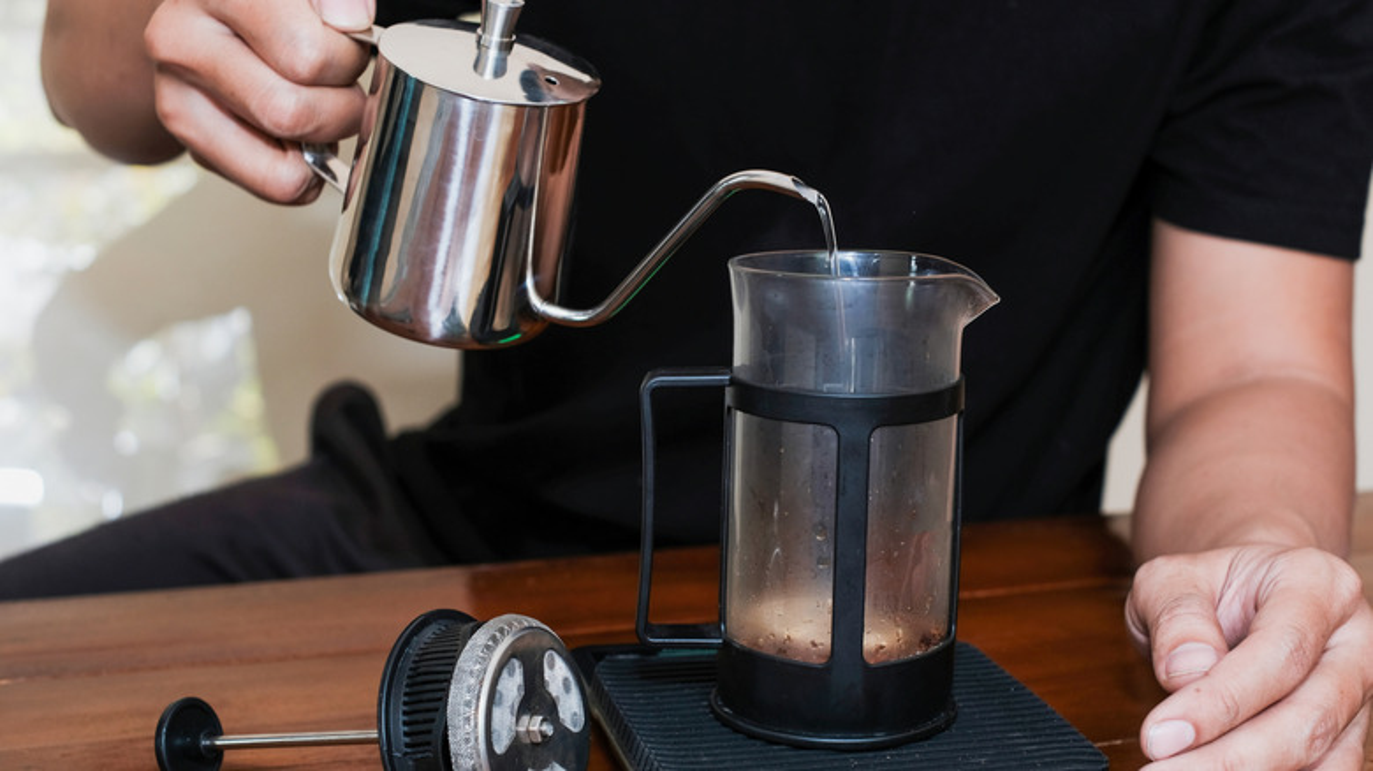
Is the plunger rod less than 30 cm away from where the picture was taken?
Answer: No
between the surface at [1000, 11] and the gooseneck spout which is further from camera
Answer: The surface at [1000, 11]
What's the depth to the french press? Measure in centimetres.
Answer: Approx. 71 cm
I'd like the distance from the camera to the kettle lid. Measure in centimetres.
Answer: Approx. 75 cm
